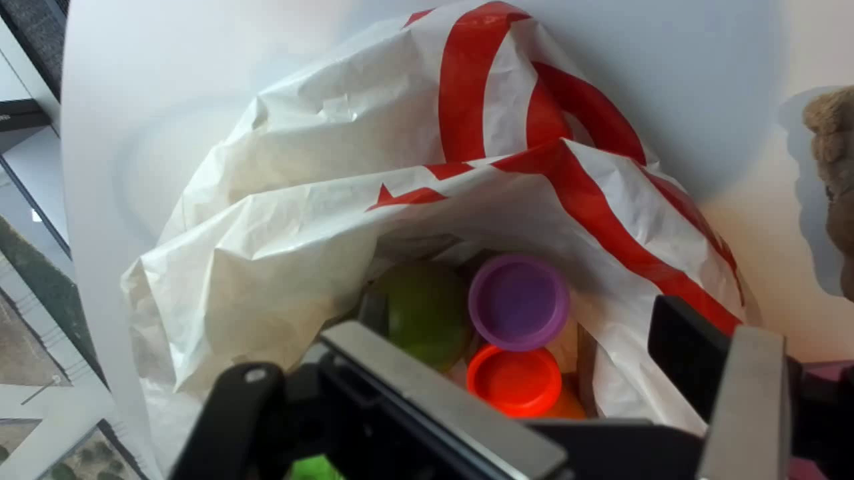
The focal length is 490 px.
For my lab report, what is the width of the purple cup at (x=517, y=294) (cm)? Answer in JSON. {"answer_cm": 5}
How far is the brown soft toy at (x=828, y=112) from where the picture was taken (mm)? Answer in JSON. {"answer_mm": 224}
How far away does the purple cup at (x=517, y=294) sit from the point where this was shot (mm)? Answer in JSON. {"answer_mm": 245}
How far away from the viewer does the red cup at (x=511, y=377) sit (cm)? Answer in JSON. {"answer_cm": 27}
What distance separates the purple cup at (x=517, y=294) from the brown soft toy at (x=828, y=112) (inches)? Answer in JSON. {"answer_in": 6}
